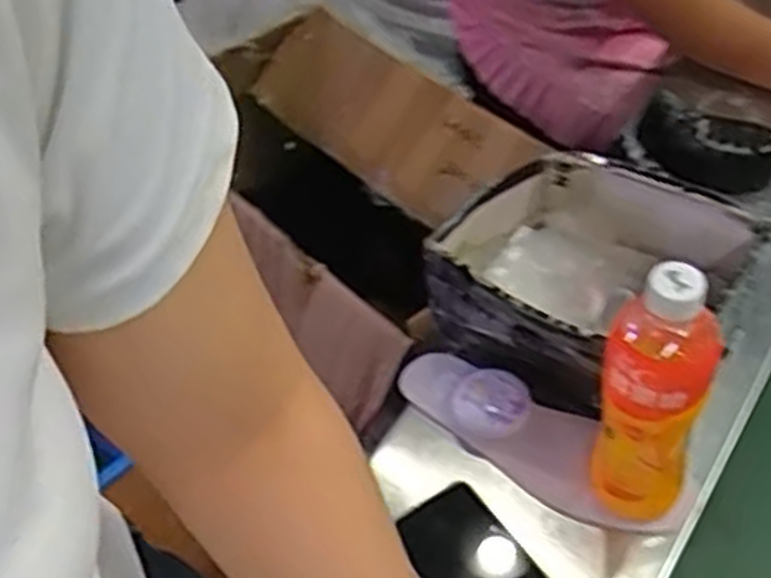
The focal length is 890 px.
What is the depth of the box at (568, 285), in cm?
72.6
